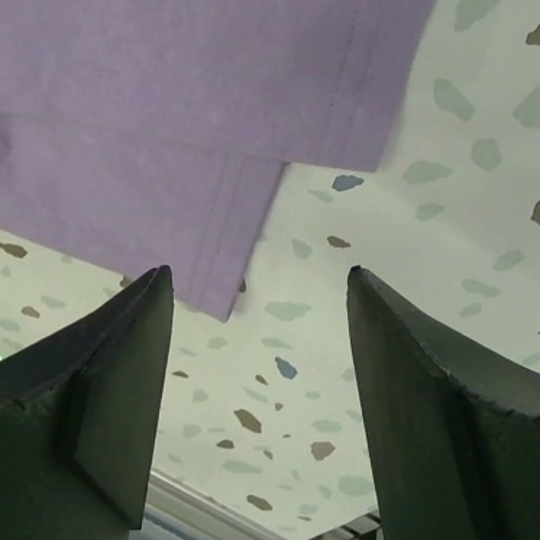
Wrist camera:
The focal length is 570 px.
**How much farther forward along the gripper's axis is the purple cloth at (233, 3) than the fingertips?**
77 mm.

